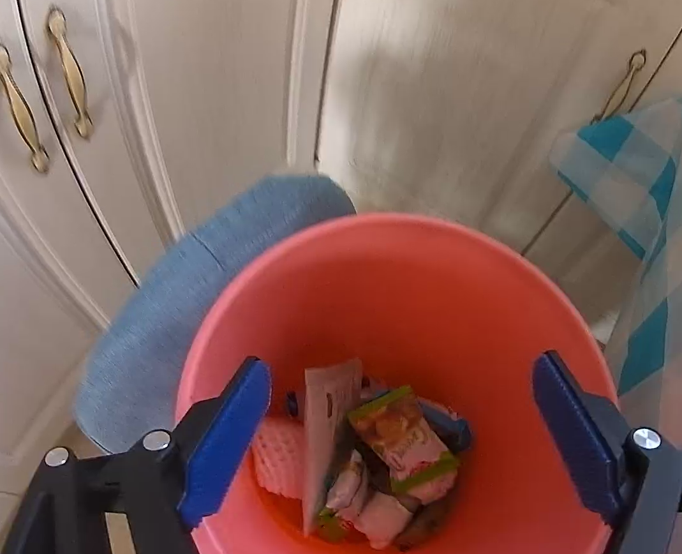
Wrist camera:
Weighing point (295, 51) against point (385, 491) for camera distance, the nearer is point (385, 491).
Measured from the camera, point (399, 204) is 27 in away.
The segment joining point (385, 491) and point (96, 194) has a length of 15 in.
